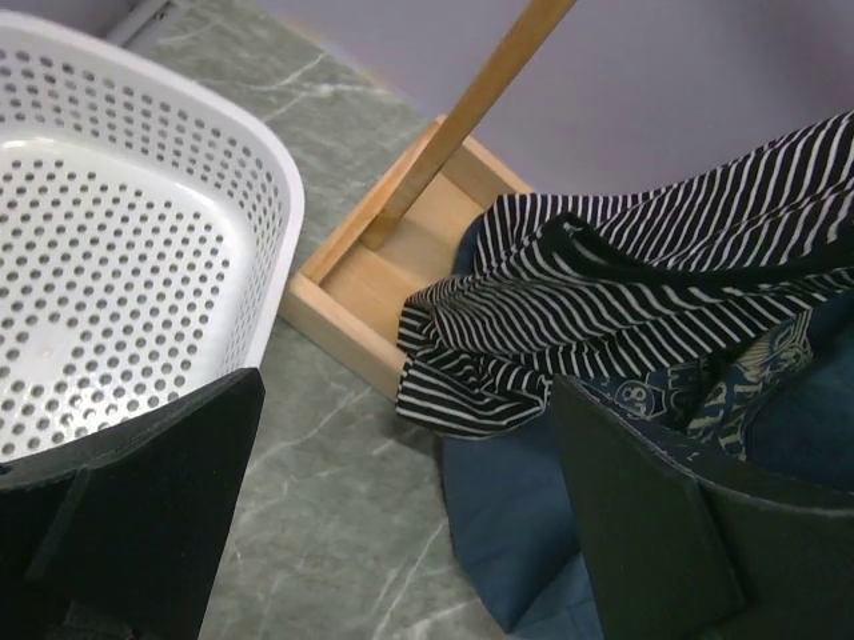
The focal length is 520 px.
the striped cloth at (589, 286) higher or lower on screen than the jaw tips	higher
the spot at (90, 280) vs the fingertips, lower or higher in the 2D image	higher
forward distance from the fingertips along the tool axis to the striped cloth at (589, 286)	8 cm
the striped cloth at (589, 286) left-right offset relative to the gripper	8 cm right
